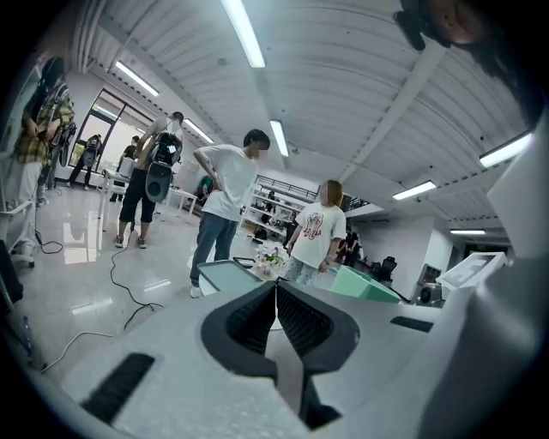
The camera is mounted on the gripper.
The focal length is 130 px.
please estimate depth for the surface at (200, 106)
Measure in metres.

2.28 metres

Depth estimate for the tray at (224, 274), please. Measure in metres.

0.54 metres

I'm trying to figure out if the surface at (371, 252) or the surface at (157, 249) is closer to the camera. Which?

the surface at (157, 249)

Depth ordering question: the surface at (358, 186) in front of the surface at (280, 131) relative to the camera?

no

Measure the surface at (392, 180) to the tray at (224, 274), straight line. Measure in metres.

3.77 metres

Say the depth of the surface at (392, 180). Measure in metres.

2.42 metres

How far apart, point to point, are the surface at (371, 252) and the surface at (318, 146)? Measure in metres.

4.94 metres

